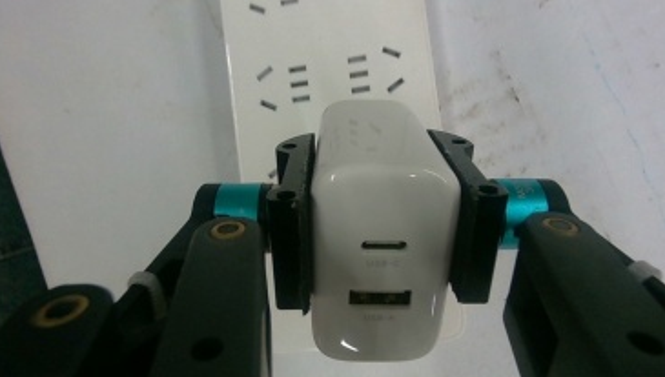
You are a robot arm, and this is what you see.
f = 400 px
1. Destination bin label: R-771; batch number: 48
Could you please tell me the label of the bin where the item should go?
R-771
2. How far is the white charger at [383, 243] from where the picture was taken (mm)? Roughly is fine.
87 mm
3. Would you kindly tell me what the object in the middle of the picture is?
It is a white charger with a USB-C port and a USB-A port.
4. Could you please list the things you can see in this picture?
White USB charger, white power strip, gripper
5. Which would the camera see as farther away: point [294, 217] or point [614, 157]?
point [614, 157]
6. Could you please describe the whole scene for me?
A black gripper with teal parts holds a white USB charger between its jaws. Behind the charger is a white power strip with several sockets, lying on a pale, slightly marked surface.
